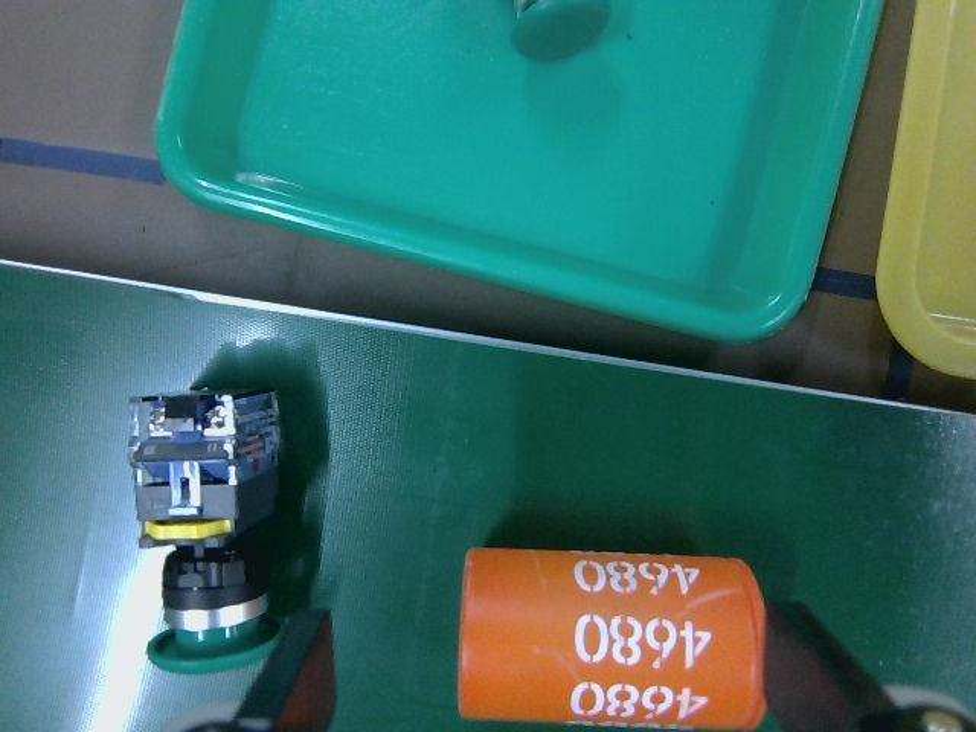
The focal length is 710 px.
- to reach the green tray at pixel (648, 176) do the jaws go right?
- yes
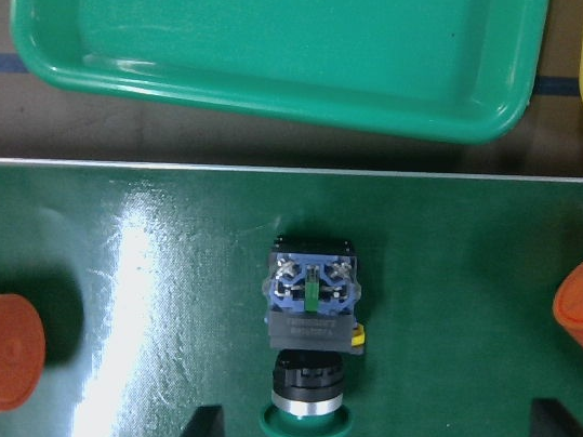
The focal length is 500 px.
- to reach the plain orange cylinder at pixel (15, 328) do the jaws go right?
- no
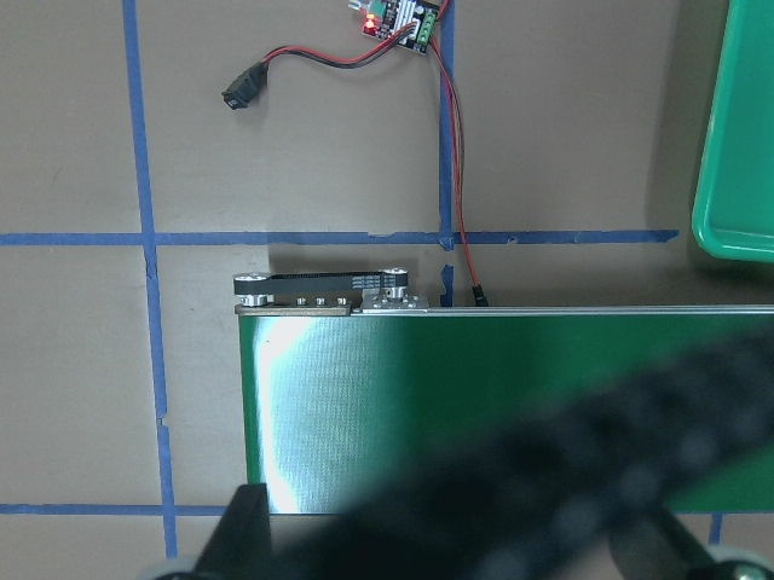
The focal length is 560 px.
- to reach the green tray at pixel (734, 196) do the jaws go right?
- yes
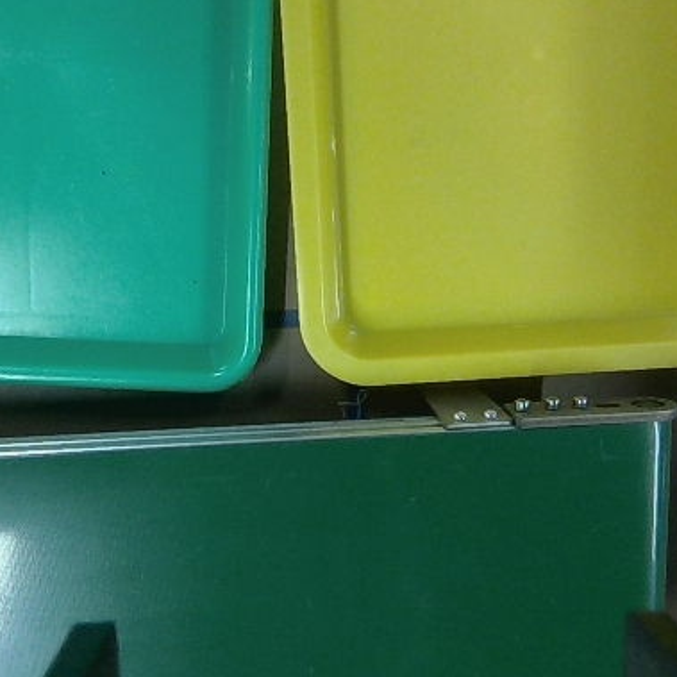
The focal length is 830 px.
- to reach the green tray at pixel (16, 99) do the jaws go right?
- no
